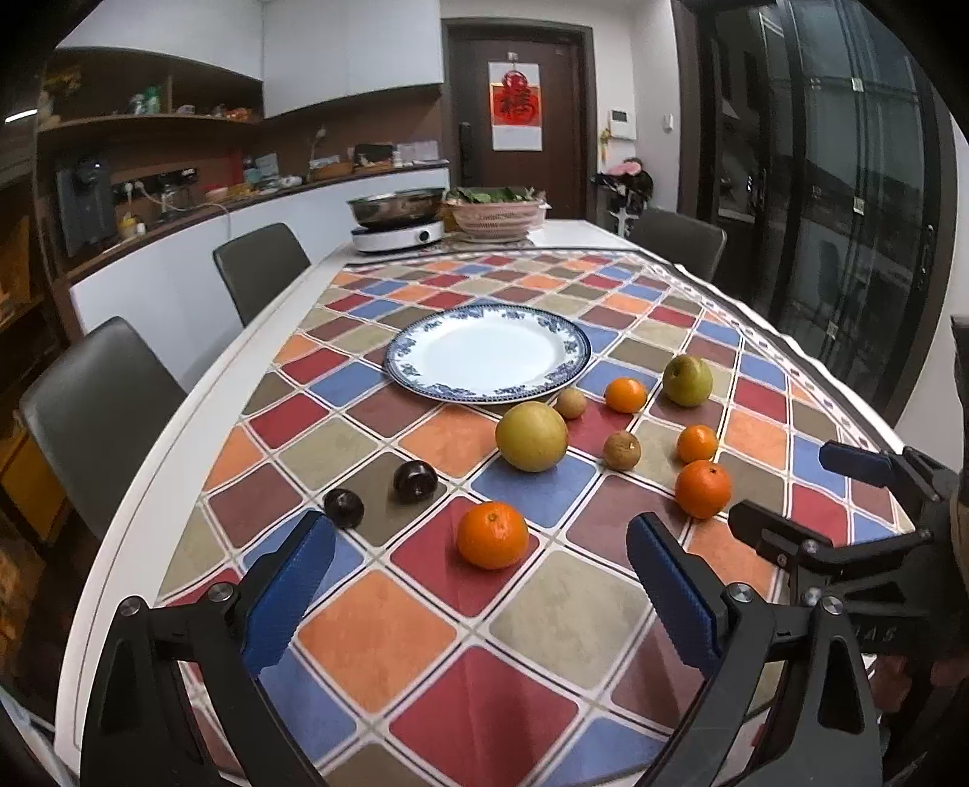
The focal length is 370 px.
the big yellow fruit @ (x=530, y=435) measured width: 47 millimeters
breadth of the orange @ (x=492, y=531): 39 millimeters
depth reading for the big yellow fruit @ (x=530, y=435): 240 millimeters
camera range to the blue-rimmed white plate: 401 millimeters
